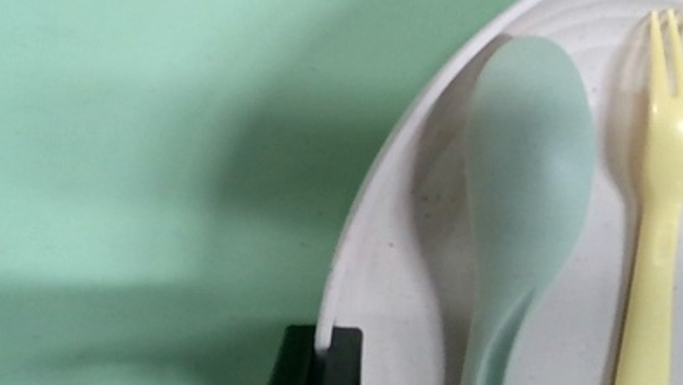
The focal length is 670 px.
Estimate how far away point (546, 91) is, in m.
0.16
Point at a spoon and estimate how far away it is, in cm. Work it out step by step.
Pixel: (529, 123)
Edge pixels: (473, 226), (579, 230)
Size in pixels = √((579 − 473)² + (230 − 226)²) = 106 px
Physical size ≈ 2.5 cm
Depth = focal length × physical size ÷ size in pixels = 670 × 2.5 ÷ 106 = 15.8 cm
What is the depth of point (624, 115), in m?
0.18
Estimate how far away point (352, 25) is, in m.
0.19
